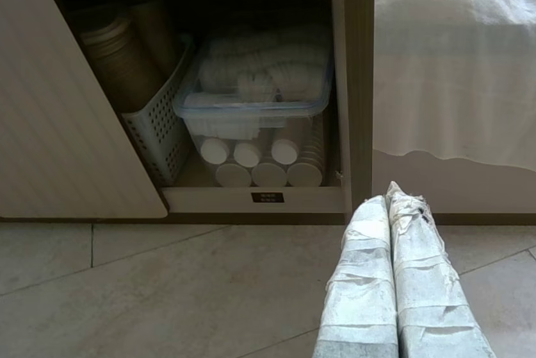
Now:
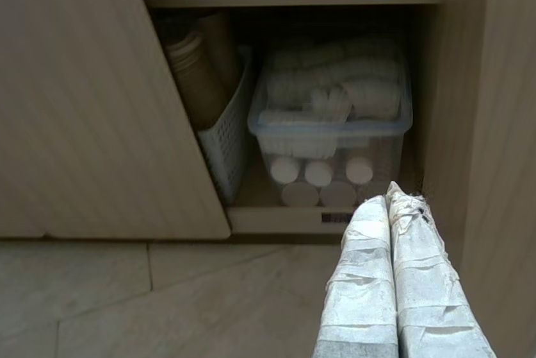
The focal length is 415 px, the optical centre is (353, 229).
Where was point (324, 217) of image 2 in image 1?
[255, 196]
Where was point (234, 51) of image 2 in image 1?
[171, 39]
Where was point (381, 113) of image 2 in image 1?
[306, 95]
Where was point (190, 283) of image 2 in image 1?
[129, 260]
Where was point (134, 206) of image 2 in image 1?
[72, 186]
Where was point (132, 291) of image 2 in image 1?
[73, 268]
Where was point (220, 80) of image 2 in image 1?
[155, 66]
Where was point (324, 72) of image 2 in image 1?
[256, 58]
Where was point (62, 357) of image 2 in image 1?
out of view
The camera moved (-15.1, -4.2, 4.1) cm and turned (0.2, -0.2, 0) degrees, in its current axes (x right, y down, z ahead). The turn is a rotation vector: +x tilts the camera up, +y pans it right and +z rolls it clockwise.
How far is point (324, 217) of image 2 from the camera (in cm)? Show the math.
Same point in image 1: (255, 196)
Lens distortion: small
Without the rotation = (255, 196) rotated by (-0.2, 0.2, 0) degrees = (257, 197)
Shift in x = 257 - 324 = -67 px
Pixels from centre = 257 - 353 = -96 px
Depth = (focal length * move right - pixels from centre * move ahead) / shift = (415 * (-15.1) - (-96) * 4.1) / (-67) = (-6266.5 - (-393.6)) / (-67) = -5872.9 / (-67) = 87.7 cm
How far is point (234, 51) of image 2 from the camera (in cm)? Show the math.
Same point in image 1: (171, 39)
Lens distortion: small
Without the rotation = (171, 39) rotated by (-0.2, 0.2, 0) degrees = (173, 41)
Shift in x = 173 - 234 = -61 px
Pixels from centre = 173 - 353 = -180 px
Depth = (focal length * move right - pixels from centre * move ahead) / shift = (415 * (-15.1) - (-180) * 4.1) / (-61) = (-6266.5 - (-738)) / (-61) = -5528.5 / (-61) = 90.6 cm
